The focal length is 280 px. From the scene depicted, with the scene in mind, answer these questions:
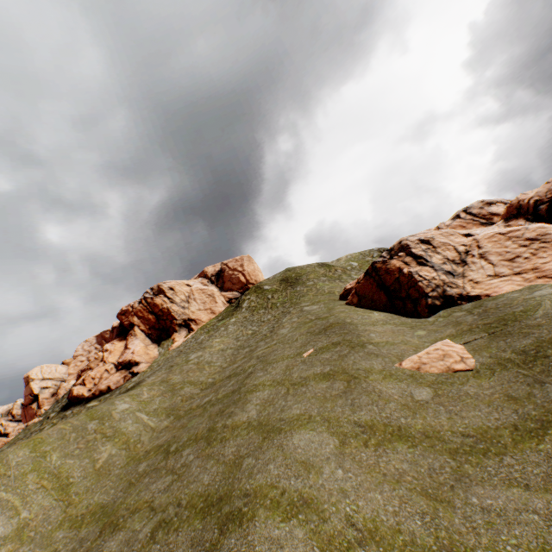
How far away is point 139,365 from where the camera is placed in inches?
1438

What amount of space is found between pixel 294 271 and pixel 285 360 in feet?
94.5

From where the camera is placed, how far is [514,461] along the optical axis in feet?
22.5

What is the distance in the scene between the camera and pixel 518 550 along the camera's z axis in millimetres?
5258

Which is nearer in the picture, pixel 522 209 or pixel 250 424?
pixel 250 424

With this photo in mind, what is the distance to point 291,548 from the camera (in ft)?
20.7

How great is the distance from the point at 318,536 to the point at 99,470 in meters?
13.2

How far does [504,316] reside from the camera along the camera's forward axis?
42.5ft

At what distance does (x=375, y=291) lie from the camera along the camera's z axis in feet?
75.6

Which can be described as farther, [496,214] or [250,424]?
[496,214]

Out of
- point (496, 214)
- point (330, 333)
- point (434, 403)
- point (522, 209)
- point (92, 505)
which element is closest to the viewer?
point (434, 403)

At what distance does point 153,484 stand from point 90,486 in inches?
177

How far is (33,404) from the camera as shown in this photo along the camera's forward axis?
43.7 metres

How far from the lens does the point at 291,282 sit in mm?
42000

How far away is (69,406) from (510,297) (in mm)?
47663

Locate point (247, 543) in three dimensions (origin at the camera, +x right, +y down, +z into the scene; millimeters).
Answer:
(-678, 6481, 6680)

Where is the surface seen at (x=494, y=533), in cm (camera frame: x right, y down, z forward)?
(449, 529, 567)

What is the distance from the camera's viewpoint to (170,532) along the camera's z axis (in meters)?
8.50

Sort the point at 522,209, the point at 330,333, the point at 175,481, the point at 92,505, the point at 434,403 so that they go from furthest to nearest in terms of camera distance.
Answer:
the point at 522,209 → the point at 330,333 → the point at 92,505 → the point at 175,481 → the point at 434,403

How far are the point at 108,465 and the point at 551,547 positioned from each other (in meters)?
17.5

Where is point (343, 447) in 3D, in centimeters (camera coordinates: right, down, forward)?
(219, 553, 892)

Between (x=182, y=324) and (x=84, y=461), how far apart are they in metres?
30.6
